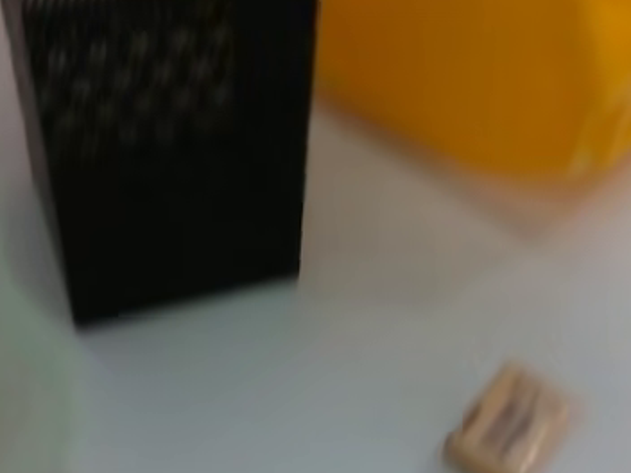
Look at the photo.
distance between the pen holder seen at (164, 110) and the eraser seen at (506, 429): 0.120 m.
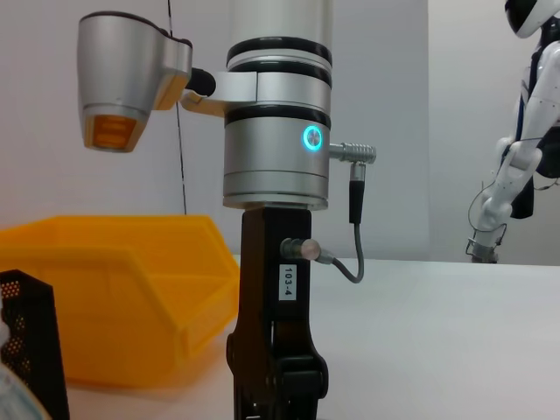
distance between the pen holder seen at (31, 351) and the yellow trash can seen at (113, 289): 0.083 m.
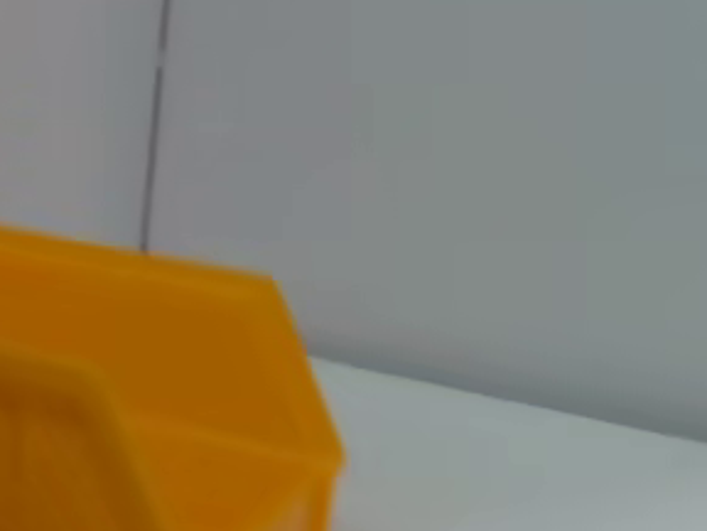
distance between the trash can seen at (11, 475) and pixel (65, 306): 0.132 m.
